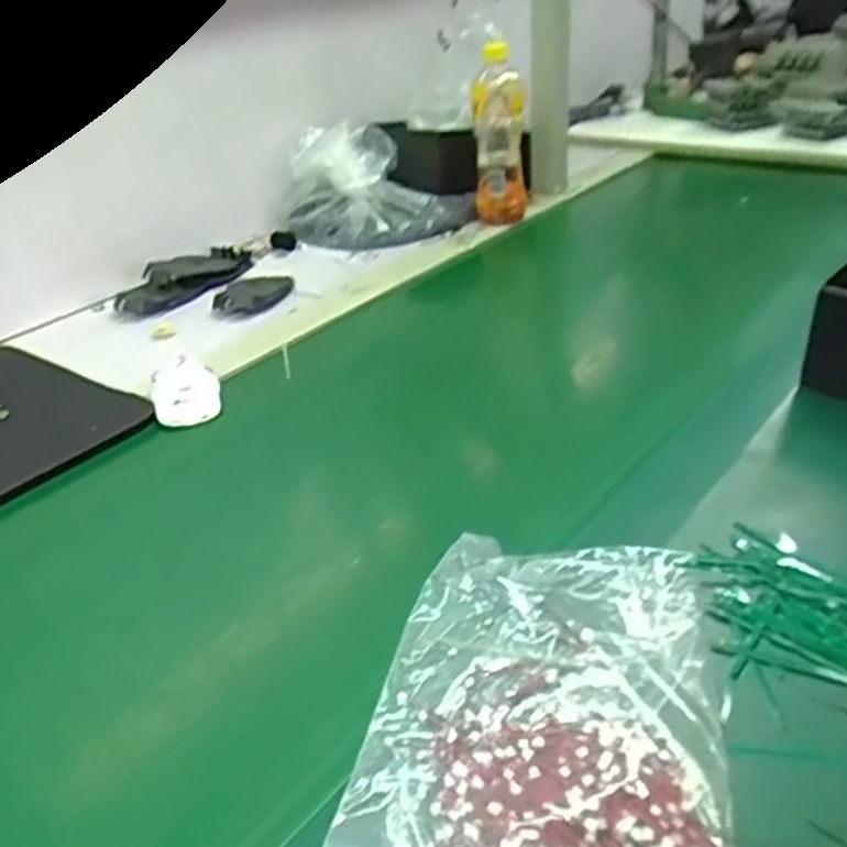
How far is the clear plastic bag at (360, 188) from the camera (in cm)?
111.2
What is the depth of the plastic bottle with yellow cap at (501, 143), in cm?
108.6
